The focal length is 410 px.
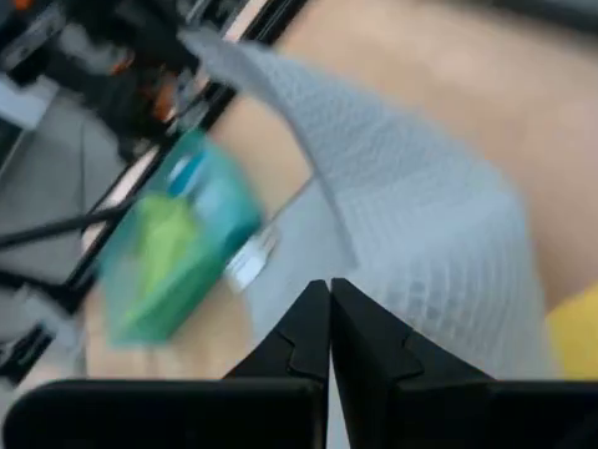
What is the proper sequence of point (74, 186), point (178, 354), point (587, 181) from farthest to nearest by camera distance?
point (74, 186) → point (178, 354) → point (587, 181)

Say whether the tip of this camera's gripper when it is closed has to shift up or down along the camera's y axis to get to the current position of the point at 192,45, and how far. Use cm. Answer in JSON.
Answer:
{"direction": "up", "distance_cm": 13.3}

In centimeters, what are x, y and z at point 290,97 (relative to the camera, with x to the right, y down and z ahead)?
(-0.4, -6.1, 19.4)

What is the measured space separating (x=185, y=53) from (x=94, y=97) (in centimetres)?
36.6

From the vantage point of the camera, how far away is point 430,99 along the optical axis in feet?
1.235

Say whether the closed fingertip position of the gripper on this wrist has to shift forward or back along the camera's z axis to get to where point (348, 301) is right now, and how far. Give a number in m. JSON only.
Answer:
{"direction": "back", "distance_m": 0.020}

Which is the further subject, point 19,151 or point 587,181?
point 19,151

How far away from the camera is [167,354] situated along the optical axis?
1.661 feet

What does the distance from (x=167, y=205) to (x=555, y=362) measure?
0.477 m

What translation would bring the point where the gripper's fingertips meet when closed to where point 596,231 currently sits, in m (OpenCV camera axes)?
(0.176, -0.015, 0.143)

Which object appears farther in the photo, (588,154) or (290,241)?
(290,241)

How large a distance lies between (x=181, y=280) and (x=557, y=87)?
40.1 cm

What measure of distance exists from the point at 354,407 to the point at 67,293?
79.7 centimetres

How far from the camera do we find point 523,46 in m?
0.332

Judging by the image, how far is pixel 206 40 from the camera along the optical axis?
0.826ft

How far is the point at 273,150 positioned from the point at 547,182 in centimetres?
31.7

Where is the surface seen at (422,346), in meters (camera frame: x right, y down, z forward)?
(0.021, 0.020, 0.068)

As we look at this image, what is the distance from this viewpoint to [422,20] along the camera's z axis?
1.377ft

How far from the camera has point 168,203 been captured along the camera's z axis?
1.836ft

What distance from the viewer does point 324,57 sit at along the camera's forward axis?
512mm

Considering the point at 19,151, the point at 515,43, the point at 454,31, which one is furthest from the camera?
the point at 19,151

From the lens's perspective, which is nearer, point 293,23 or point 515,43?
point 515,43

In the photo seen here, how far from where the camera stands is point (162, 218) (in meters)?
0.555

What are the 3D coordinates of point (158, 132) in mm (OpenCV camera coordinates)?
(-222, -145, 633)

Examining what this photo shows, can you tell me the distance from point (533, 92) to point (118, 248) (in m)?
0.550

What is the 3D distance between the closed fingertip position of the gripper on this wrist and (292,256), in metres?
0.311

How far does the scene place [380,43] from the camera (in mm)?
452
